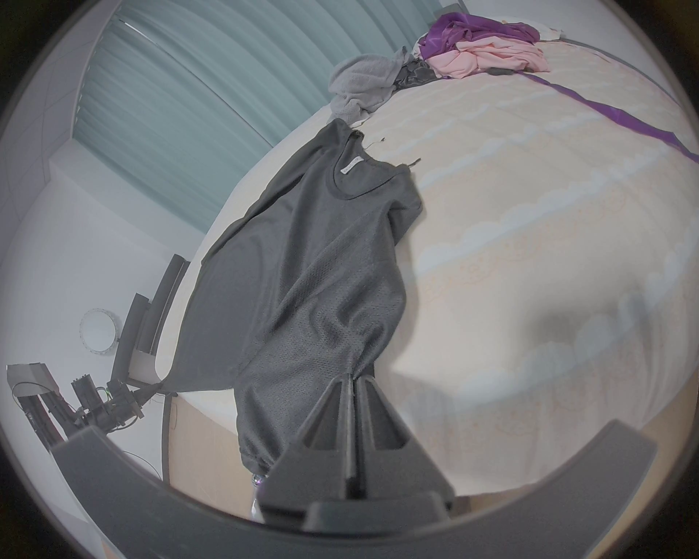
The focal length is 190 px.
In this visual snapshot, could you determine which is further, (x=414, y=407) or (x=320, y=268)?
(x=320, y=268)

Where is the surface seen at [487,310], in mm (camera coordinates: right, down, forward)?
(67, 15, 78)

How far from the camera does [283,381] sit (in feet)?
0.396

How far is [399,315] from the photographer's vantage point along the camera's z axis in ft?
0.332

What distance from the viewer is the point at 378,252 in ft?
0.376

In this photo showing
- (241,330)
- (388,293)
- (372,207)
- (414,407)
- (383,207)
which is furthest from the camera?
(241,330)

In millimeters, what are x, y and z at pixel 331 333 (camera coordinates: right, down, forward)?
(-10, 33, 111)

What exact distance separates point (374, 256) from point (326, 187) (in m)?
0.154

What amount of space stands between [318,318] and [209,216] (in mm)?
2638

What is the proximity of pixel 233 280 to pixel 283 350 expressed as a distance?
0.202 m

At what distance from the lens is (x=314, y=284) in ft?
0.464

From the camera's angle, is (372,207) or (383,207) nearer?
(383,207)

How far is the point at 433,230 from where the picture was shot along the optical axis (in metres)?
0.116

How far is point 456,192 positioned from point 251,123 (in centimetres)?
180.5

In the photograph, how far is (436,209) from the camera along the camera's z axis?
0.122 metres

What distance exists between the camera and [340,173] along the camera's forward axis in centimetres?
22.3

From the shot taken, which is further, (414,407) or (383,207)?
(383,207)

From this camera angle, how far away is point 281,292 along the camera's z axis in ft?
0.545

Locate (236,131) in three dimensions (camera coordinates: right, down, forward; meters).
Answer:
(-0.945, -1.248, 1.179)

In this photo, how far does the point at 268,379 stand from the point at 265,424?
35mm

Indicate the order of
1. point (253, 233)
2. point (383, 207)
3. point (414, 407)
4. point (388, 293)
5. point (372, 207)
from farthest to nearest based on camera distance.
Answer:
point (253, 233) → point (372, 207) → point (383, 207) → point (388, 293) → point (414, 407)

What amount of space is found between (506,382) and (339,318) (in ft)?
0.300

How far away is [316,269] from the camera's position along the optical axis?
14.2 centimetres
